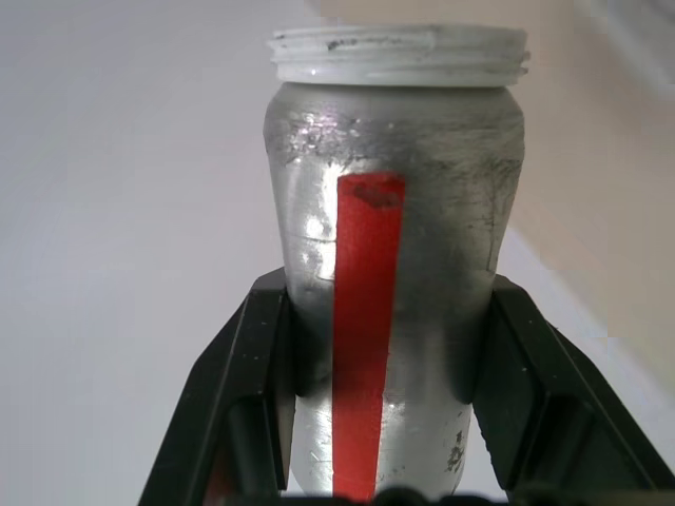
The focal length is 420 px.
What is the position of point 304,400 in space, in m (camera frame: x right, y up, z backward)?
(-0.007, -0.030, -0.086)

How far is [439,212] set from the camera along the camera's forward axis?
0.061 metres

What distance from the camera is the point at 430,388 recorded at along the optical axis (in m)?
0.077

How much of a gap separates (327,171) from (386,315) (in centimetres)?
2.5

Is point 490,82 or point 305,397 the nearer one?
point 490,82

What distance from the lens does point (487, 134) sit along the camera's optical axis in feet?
0.199

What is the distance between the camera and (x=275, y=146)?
0.218 ft

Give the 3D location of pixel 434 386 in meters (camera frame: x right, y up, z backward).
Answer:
(0.018, -0.024, -0.077)

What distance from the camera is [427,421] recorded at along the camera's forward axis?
3.16 inches

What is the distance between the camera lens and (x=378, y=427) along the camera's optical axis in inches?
3.11

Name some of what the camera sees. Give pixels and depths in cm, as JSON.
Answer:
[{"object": "jar", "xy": [392, 201], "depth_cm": 6.0}]

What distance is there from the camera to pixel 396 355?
2.83 inches

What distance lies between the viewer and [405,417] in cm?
7.8

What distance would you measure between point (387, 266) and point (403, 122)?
21 mm

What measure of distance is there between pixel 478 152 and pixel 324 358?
4.5 cm
